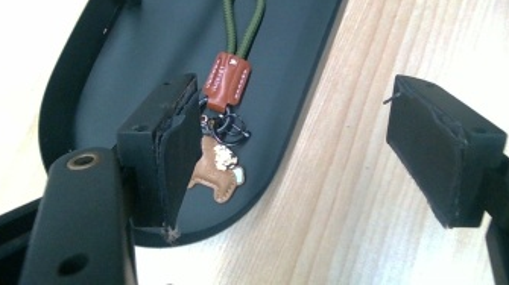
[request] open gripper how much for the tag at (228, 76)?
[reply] 25 mm.
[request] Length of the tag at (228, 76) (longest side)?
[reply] 40 mm.
